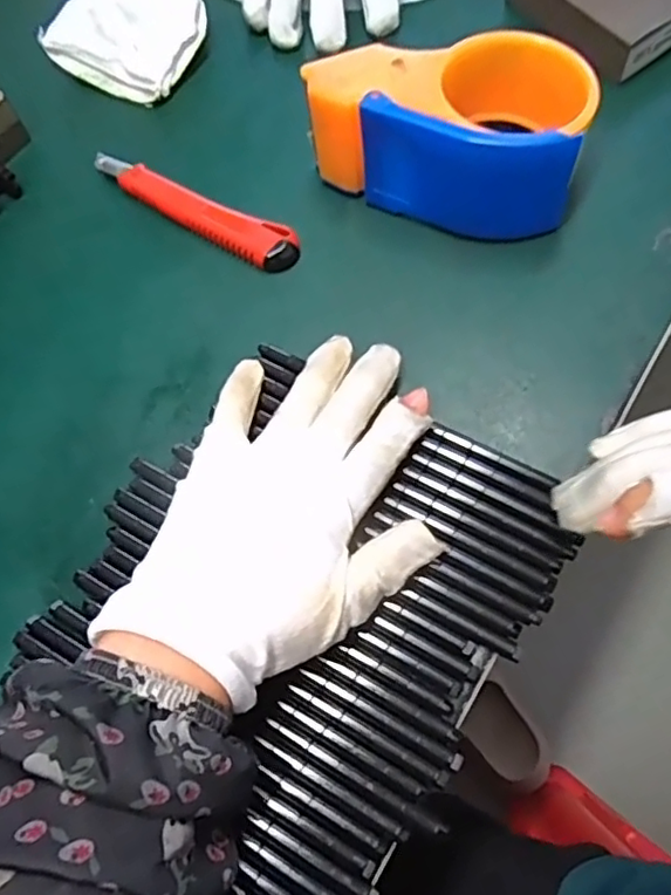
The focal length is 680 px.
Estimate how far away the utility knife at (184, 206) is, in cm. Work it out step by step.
Opposite edges: (94, 167), (299, 254)
Actual size across the view ≈ 12.0 cm
Apparent size = √((299 - 94)² + (254 - 167)²) = 223 px
Depth = focal length × actual size / apparent size = 680 × 12.0 / 223 = 36.6 cm
